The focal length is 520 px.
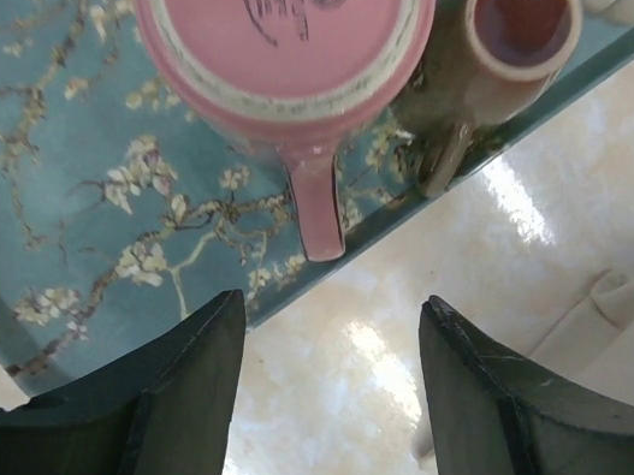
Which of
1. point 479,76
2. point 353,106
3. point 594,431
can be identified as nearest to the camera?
point 594,431

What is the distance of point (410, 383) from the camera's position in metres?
0.273

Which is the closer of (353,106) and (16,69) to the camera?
(353,106)

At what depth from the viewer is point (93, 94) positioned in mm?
256

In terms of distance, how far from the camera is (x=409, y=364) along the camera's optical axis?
0.894ft

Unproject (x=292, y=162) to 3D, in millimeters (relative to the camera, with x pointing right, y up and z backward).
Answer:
(-7, 23, -164)

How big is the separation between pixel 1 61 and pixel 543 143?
10.83 inches

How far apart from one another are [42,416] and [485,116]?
0.622ft

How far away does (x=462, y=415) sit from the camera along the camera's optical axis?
100 millimetres

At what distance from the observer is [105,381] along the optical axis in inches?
3.32

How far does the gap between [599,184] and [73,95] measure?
272mm

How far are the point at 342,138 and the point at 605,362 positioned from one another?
17.3 centimetres

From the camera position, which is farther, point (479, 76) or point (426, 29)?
point (479, 76)

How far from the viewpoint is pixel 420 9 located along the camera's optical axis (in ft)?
0.473

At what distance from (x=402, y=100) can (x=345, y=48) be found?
0.100m

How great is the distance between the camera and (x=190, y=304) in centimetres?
26.4

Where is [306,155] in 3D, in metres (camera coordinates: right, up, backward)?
(-0.003, 0.025, -0.160)

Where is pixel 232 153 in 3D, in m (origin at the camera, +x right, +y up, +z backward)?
(-0.042, 0.042, -0.260)

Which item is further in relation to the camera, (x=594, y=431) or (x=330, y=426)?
(x=330, y=426)

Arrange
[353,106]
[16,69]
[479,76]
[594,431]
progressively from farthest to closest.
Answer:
1. [16,69]
2. [479,76]
3. [353,106]
4. [594,431]

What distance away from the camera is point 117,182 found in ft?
0.850

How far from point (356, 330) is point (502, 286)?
0.080 m

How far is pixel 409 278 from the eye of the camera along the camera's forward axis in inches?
10.64
